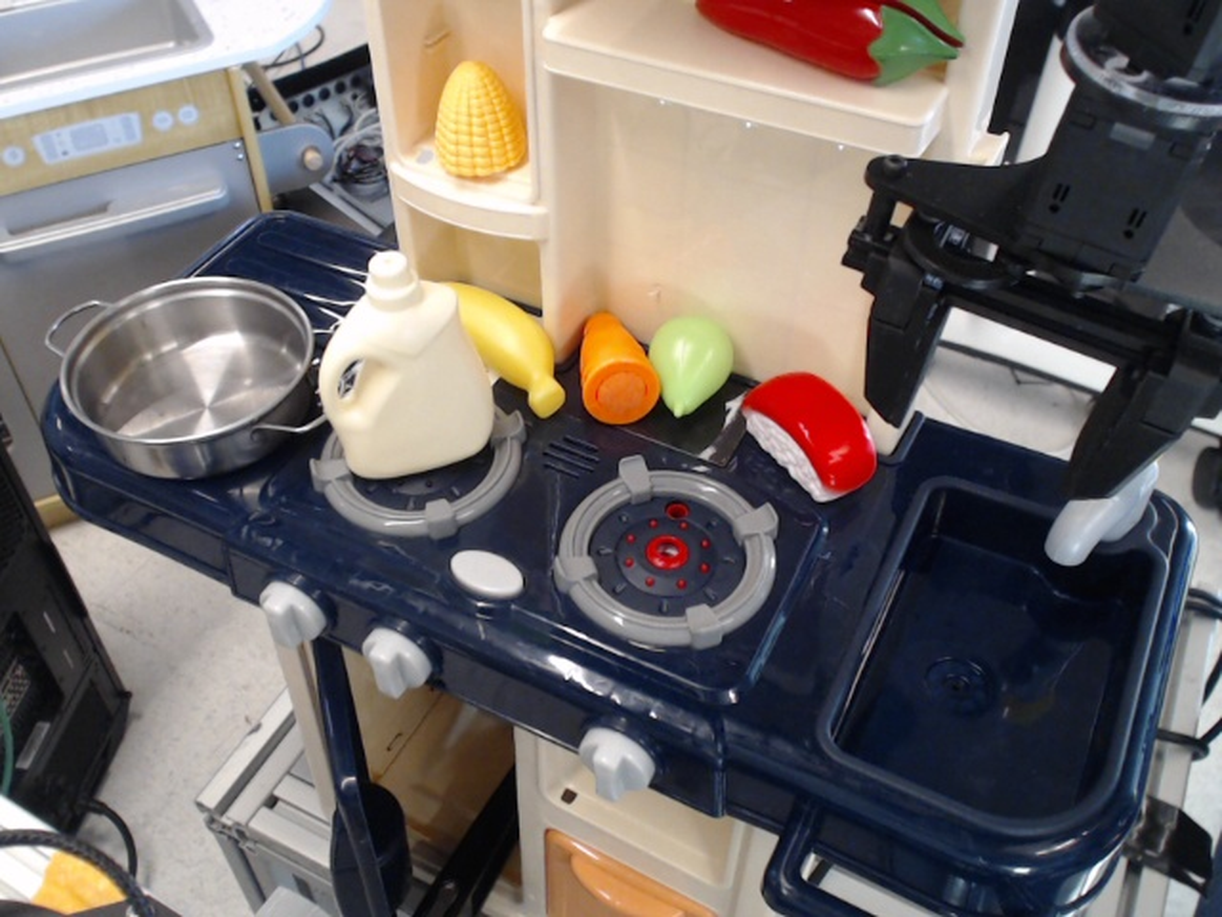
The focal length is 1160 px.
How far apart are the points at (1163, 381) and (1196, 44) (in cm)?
7.9
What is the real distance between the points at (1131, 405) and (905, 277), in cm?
6.0
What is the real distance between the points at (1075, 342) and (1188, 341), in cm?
2.4
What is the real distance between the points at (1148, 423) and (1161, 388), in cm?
1.1
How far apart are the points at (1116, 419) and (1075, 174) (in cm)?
6.8
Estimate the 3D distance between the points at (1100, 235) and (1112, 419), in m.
0.057
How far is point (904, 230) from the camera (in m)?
0.278
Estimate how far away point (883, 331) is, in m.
0.289
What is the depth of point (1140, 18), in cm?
22.0
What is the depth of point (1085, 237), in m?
0.251
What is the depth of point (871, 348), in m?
0.295
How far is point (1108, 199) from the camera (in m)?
0.243
